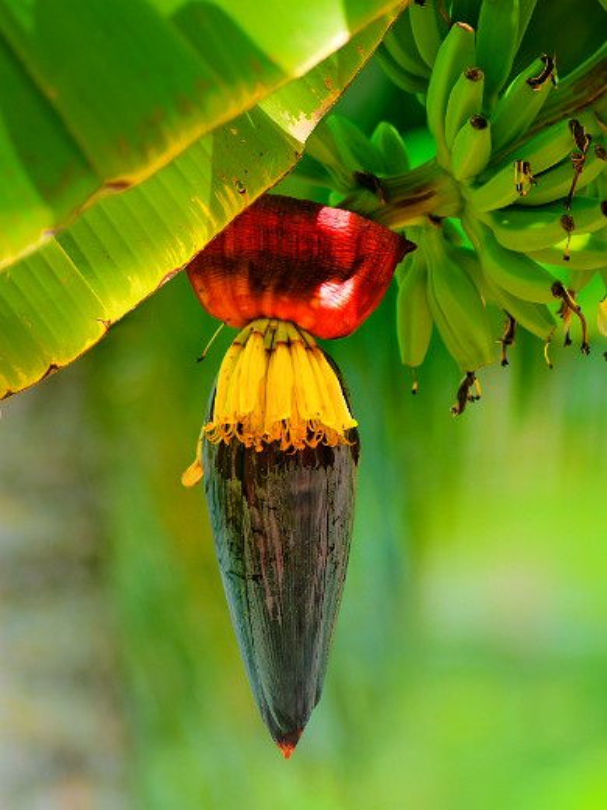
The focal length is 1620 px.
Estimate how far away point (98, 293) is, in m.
0.837
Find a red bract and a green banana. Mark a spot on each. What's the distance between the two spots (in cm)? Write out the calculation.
Red bract: at (298, 267), depth ≈ 102.5 cm
Green banana: at (456, 306), depth ≈ 112.4 cm
Gap in the image plane ≈ 11.1 cm
Depth gap = 112.4 - 102.5 = 9.9 cm
Straight-line distance = √(gap in the image plane² + depth gap²) = √(11.1² + 9.9²) = 14.9 cm
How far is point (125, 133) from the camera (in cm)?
68.9
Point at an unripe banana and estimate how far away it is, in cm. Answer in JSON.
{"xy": [447, 80], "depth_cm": 105.7}
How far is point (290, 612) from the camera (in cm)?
98.7
